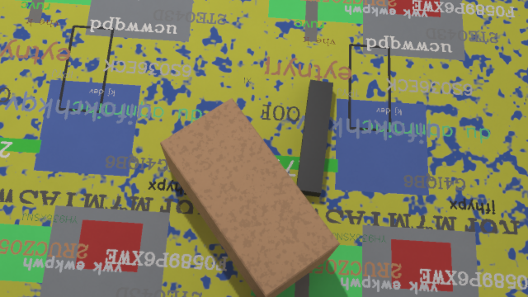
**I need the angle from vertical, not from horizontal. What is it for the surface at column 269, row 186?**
approx. 90 deg

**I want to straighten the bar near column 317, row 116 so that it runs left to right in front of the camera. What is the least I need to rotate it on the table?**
approx. 82 deg

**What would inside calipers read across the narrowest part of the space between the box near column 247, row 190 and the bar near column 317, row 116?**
approx. 0.8 cm

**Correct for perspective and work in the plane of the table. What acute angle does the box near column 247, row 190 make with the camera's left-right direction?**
approx. 55 deg

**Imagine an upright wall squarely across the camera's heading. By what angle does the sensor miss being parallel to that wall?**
approx. 70 deg

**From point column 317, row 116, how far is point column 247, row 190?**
approx. 8.9 cm

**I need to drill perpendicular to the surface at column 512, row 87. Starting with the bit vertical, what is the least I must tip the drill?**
approx. 0 deg

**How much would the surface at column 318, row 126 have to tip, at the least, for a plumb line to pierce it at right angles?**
approx. 0 deg

